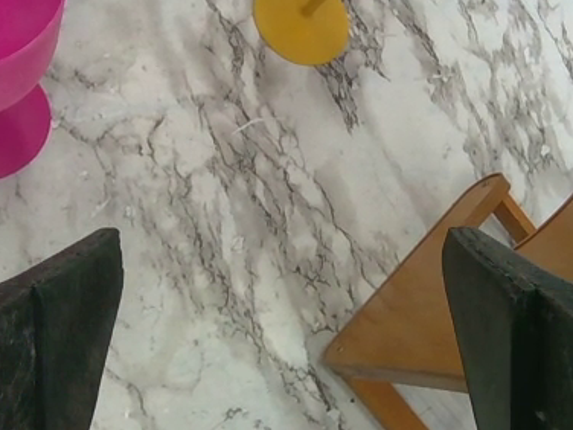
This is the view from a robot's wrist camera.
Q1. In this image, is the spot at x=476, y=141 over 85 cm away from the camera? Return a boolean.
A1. False

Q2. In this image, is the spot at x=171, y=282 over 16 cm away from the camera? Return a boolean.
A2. True

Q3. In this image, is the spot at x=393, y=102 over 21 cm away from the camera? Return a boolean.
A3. True

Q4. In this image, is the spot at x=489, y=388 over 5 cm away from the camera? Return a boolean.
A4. True

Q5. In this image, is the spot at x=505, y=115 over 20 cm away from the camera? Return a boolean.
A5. True

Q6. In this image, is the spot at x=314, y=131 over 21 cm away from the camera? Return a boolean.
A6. True

